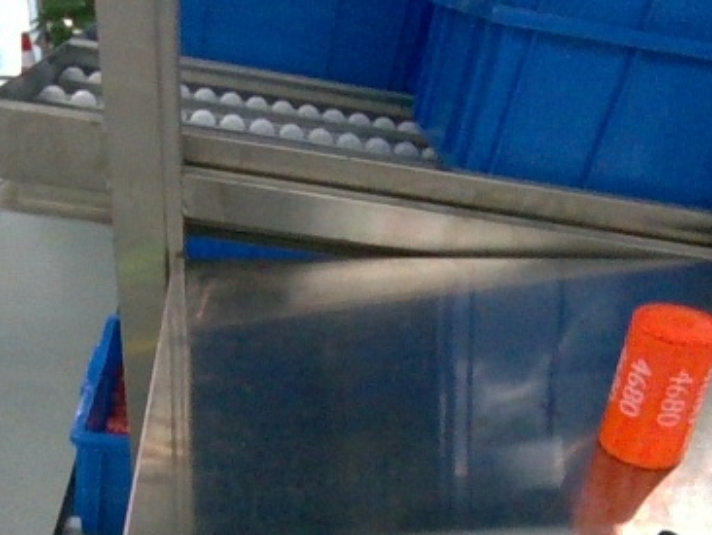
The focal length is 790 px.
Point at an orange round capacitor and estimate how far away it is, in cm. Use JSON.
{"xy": [674, 347], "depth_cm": 40.4}
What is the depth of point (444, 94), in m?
0.907
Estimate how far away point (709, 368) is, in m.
0.411
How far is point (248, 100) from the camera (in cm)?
111.2
